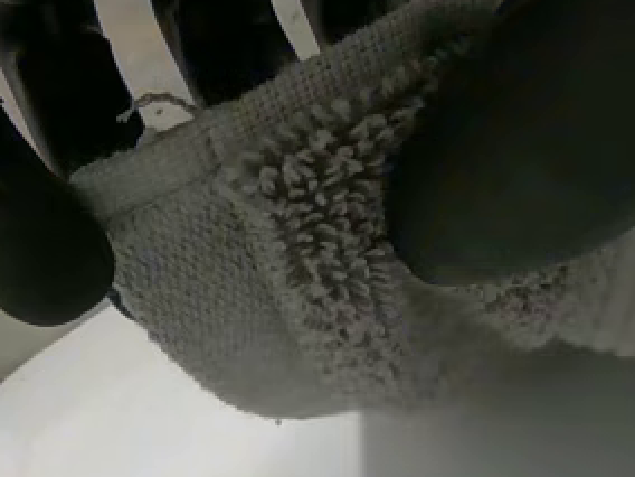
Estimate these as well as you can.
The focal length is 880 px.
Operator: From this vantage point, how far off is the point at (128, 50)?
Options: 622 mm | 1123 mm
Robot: 622 mm
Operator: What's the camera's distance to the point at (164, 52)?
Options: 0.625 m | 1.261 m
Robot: 0.625 m
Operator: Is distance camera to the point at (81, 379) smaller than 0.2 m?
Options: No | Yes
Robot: No
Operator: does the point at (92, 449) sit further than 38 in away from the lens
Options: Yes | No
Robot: No
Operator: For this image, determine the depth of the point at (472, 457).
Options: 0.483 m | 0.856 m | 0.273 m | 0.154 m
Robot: 0.273 m
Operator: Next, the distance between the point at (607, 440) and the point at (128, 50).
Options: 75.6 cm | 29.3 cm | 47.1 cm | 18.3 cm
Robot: 47.1 cm
